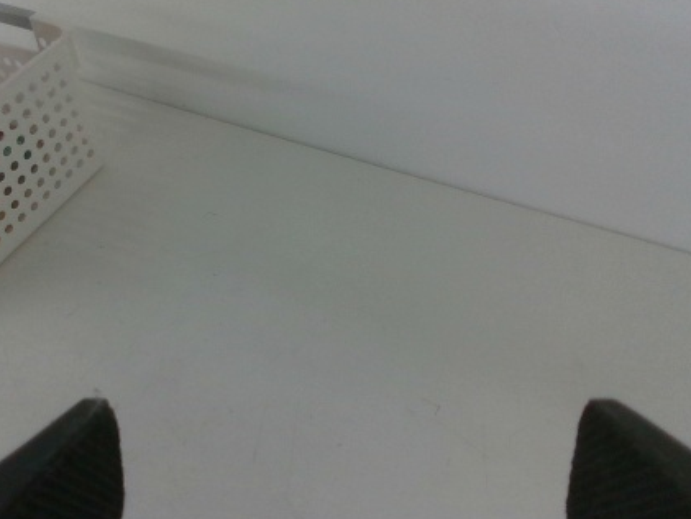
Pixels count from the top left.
Which object, the point at column 647, row 390 or the point at column 148, row 73, has more distance to the camera?
[A] the point at column 647, row 390
[B] the point at column 148, row 73
[B] the point at column 148, row 73
How far is the point at column 289, row 261 to the point at column 148, row 73?
[A] 30.3 cm
[B] 7.6 cm
[C] 15.2 cm
[A] 30.3 cm
The point at column 567, row 322: how much farther than the point at column 627, row 473?
[A] 47.6 cm
[B] 30.7 cm
[A] 47.6 cm
distance the point at column 355, row 455 and the point at column 567, row 322
[A] 19.6 cm
[B] 29.8 cm
[A] 19.6 cm
In the actual world, the point at column 627, row 473 is how far from the point at column 647, row 390?
[A] 173.4 cm
[B] 46.9 cm
[C] 90.2 cm
[B] 46.9 cm
Give me the range from the camera to the point at column 289, row 261.
[A] 29.4 cm
[B] 62.6 cm
[B] 62.6 cm
What is the depth value of the point at column 289, row 475?
[A] 49.5 cm
[B] 32.4 cm
[A] 49.5 cm
I need to know: is the point at column 355, row 455 over 30 cm from the camera?
[A] No
[B] Yes
[B] Yes
